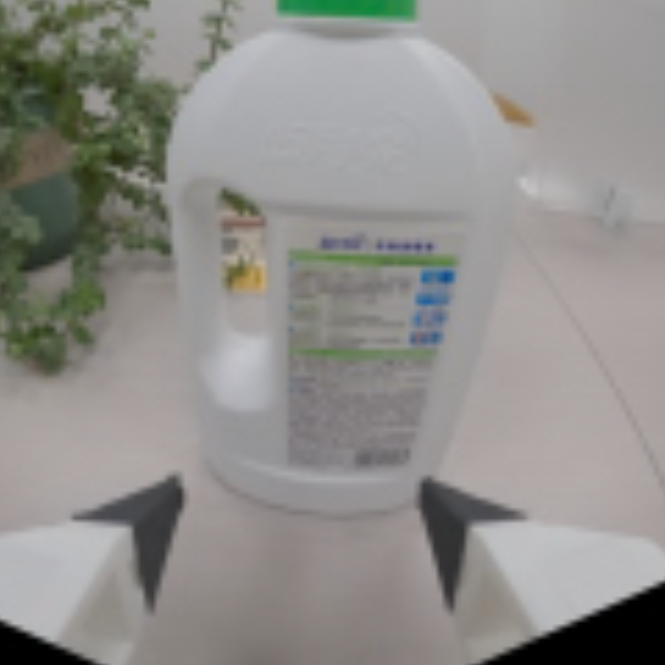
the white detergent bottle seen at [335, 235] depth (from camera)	0.148 m
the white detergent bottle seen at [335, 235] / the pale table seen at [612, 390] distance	0.287 m
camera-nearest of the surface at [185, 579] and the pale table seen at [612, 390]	The surface at [185, 579]
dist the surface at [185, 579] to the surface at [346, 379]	0.125 m
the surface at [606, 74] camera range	0.479 m
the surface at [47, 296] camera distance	0.369 m
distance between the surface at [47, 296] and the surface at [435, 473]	0.341 m
